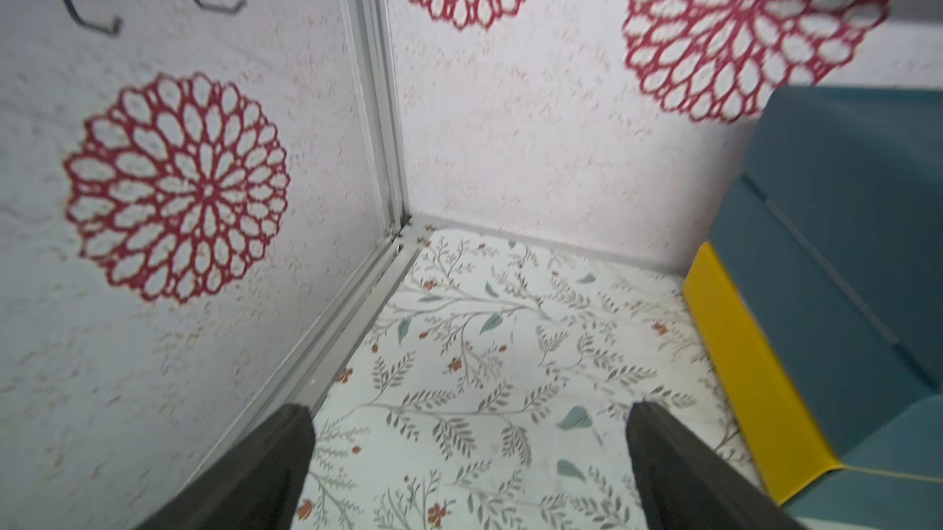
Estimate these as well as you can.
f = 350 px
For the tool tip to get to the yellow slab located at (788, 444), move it 21 cm to the right, 15 cm down and 9 cm forward.
